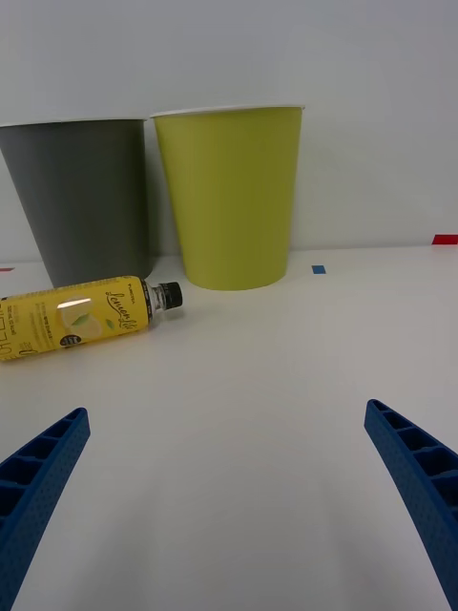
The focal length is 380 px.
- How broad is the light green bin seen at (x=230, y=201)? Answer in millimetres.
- 169 mm
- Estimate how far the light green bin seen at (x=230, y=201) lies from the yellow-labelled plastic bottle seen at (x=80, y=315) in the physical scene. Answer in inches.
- 8.9 in
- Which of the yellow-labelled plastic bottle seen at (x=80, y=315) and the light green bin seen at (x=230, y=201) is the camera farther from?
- the light green bin
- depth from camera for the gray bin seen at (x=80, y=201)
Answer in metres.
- 0.483 m
